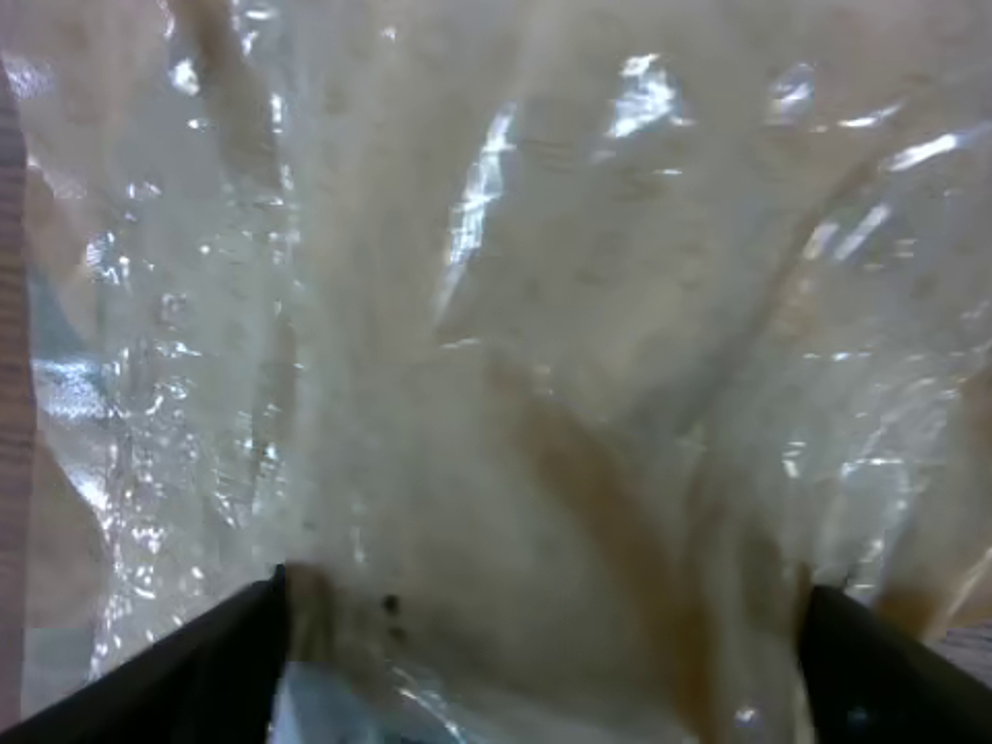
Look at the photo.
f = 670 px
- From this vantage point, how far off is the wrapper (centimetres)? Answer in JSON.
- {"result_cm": 10.0}
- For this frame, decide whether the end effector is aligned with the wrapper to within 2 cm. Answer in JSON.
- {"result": false}
